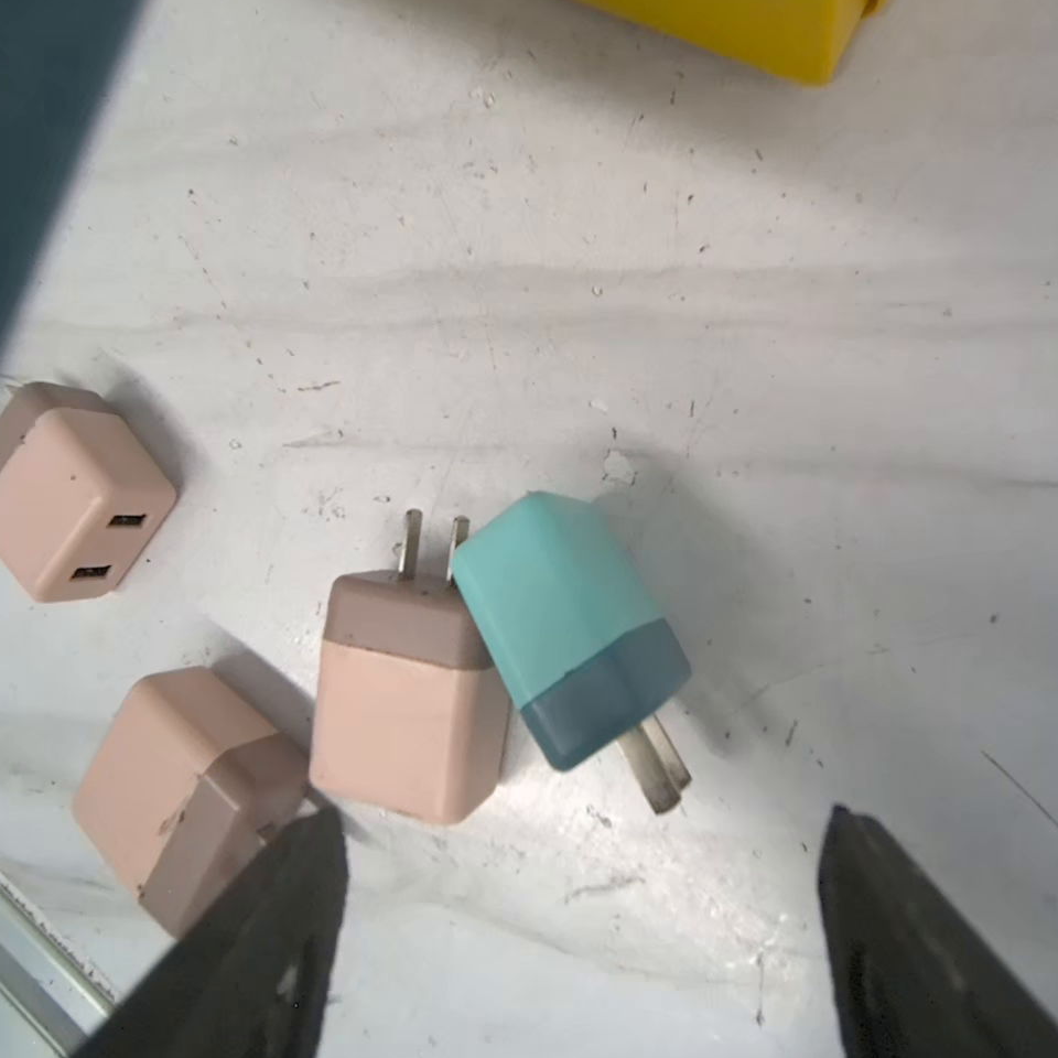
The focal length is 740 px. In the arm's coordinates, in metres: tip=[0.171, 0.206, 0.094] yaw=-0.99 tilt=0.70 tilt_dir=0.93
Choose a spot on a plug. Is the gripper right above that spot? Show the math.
Plug: at (582, 644)
Going straight down, the gripper lands at: (675, 754)
Gap right in the picture ≈ -0.013 m
Gap up in the picture ≈ 0.023 m
Picture right, in the arm's axes = (cos(yaw), sin(yaw)) = (cos(-0.99), sin(-0.99)) = (0.549, -0.836)
Picture up, in the arm's axes = (-sin(yaw), cos(yaw)) = (0.836, 0.549)
Move = gap right × picture right + gap up × picture up = -0.013 × (0.549, -0.836) + 0.023 × (0.836, 0.549) = (0.012, 0.023) m
New position = tip + move = (0.171, 0.206) + (0.012, 0.023) = (0.183, 0.229) m
Distance to move = √(0.012² + 0.023²) = 0.026 m
Lined up (within 0.02 m)? 0.026 ≥ 0.02, so no
